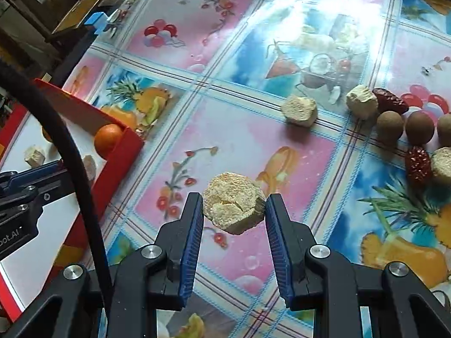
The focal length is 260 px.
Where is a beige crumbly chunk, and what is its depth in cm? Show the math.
Position in the image: (233, 201)
Edges: (210, 180), (255, 225)
Size in the image = sqrt((255 - 210)^2 + (225 - 180)^2) = 64 px
Actual size ≈ 3.0 cm
Depth = focal length * actual size / size in the image = 260 * 3.0 / 64 = 12.2 cm
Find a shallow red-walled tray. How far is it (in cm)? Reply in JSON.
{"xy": [77, 112], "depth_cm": 29.3}
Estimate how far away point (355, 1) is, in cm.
24.4
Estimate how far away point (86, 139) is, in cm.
26.5
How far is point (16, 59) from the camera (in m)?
1.42
